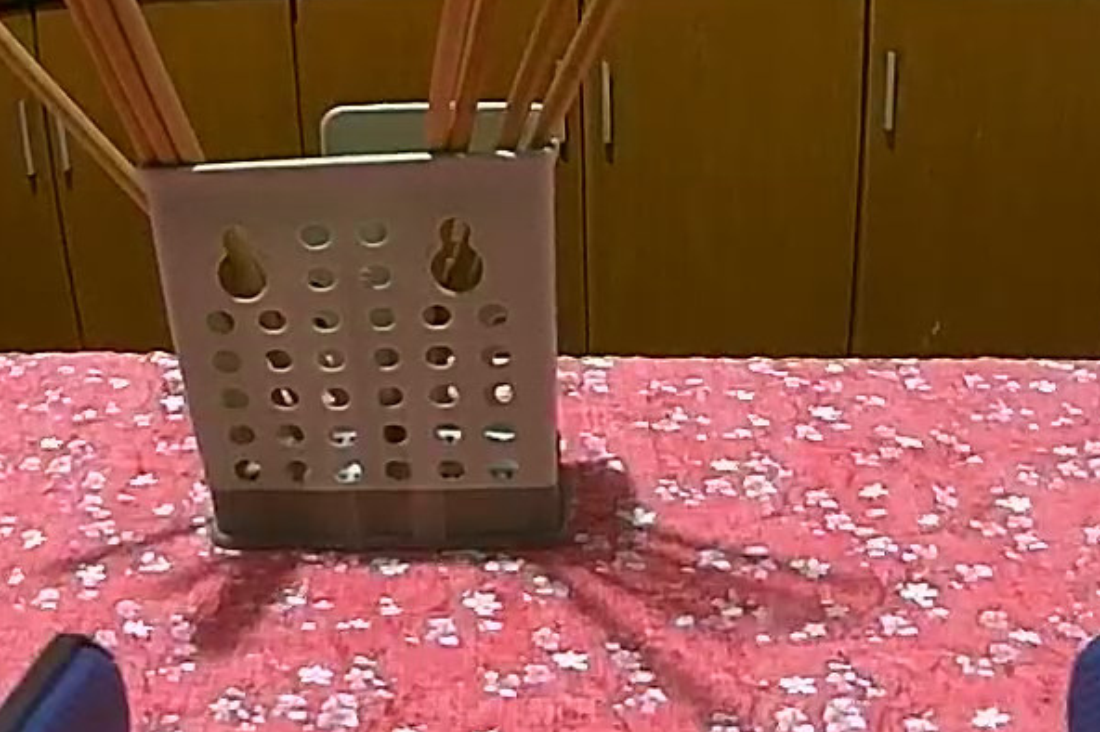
> Should the operator aim the camera further right or left to frame the perforated utensil holder at (x=363, y=313) in the middle?
left
> If you kept only the pixel columns with index above width / 2, would the part of the perforated utensil holder at (x=363, y=313) still be visible?
no
